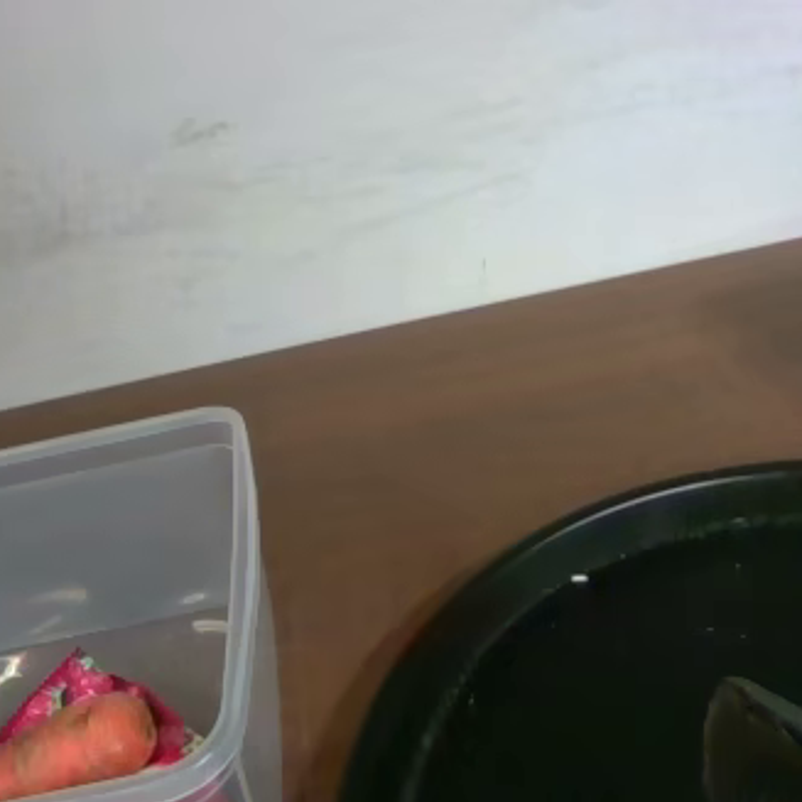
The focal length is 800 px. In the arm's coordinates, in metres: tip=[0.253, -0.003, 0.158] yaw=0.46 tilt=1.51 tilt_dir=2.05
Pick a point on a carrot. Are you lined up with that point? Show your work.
Carrot: at (89, 746)
Spot straight below the gripper: below the image
Error right in the image ≈ -0.111 m
Error up in the image ≈ 0.123 m
Image right, in the arm's axes = (cos(yaw), sin(yaw)) = (cos(0.46), sin(0.46)) = (0.896, 0.444)
Image up, in the arm's axes = (-sin(yaw), cos(yaw)) = (-0.444, 0.896)
Move = error right × image right + error up × image up = -0.111 × (0.896, 0.444) + 0.123 × (-0.444, 0.896) = (-0.154, 0.061) m
New position = tip + move = (0.253, -0.003) + (-0.154, 0.061) = (0.099, 0.058) m
Distance to move = √((-0.154)² + 0.061²) = 0.166 m
Lined up (within 0.02 m)? 0.166 ≥ 0.02, so no
